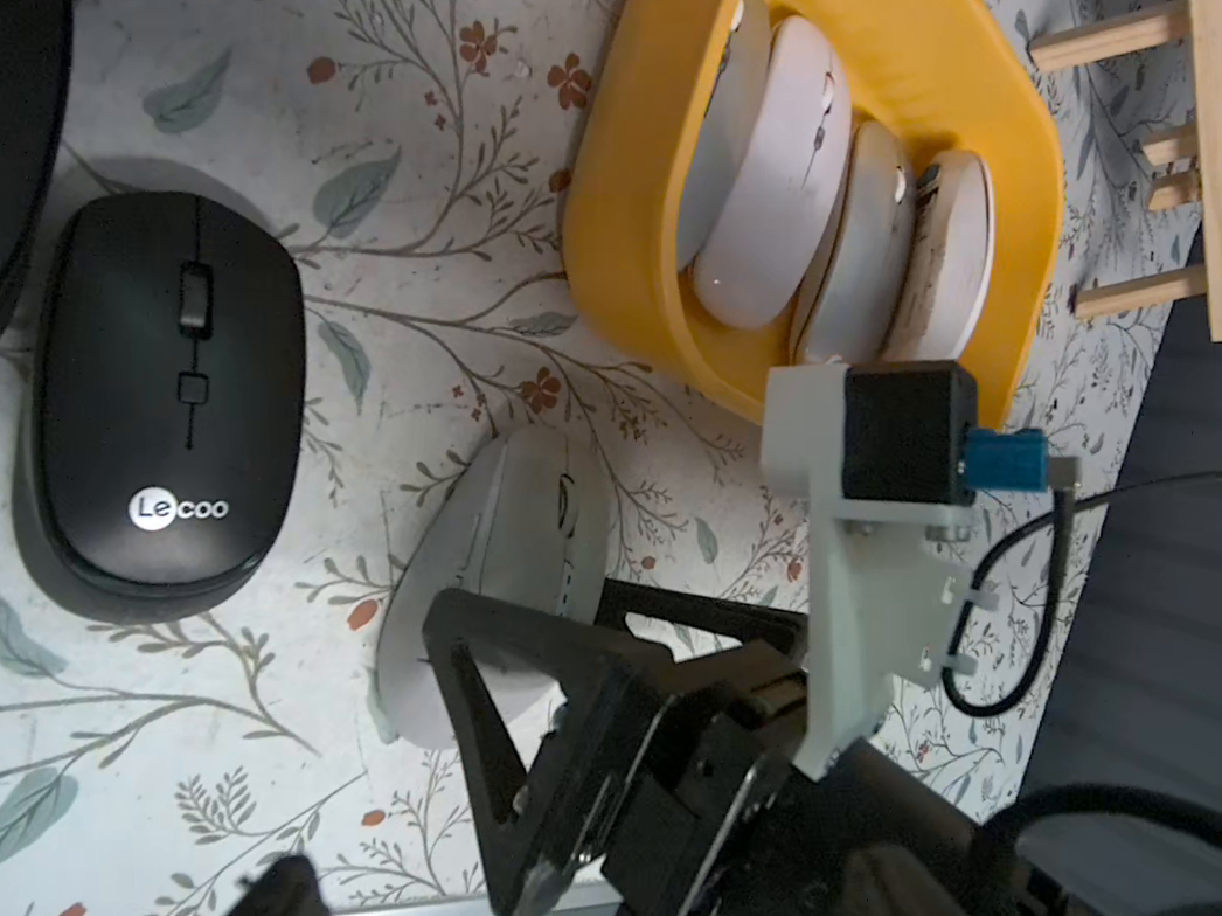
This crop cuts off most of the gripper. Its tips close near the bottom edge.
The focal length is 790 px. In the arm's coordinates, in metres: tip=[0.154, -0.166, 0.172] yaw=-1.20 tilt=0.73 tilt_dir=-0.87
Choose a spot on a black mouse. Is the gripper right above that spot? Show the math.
Black mouse: at (155, 469)
Going straight down, the gripper lands at: (238, 566)
Offset right in the picture ≈ -0.015 m
Offset up in the picture ≈ 0.026 m
Picture right, in the arm's axes = (cos(yaw), sin(yaw)) = (cos(-1.20), sin(-1.20)) = (0.362, -0.932)
Picture up, in the arm's axes = (-sin(yaw), cos(yaw)) = (0.932, 0.362)
Move = offset right × picture right + offset up × picture up = -0.015 × (0.362, -0.932) + 0.026 × (0.932, 0.362) = (0.019, 0.023) m
Goal = tip + move = (0.154, -0.166) + (0.019, 0.023) = (0.173, -0.143) m
Length of the move = √(0.019² + 0.023²) = 0.030 m
Lined up (within 0.02 m)? 0.030 ≥ 0.02, so no
